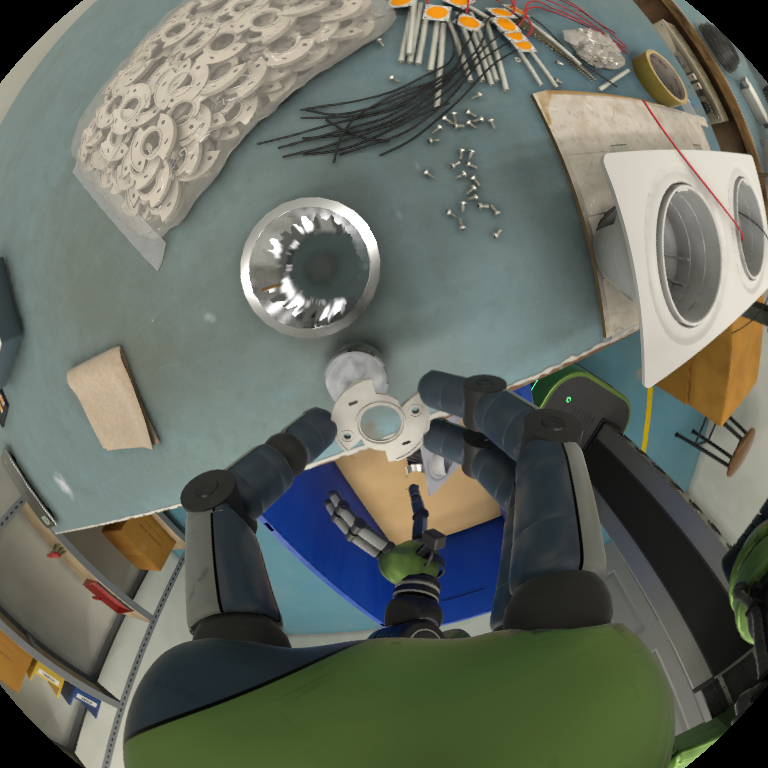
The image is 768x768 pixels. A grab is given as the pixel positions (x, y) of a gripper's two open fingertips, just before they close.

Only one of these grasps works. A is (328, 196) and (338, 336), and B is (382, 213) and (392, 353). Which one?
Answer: A

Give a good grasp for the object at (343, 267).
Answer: [[317, 194], [321, 340]]

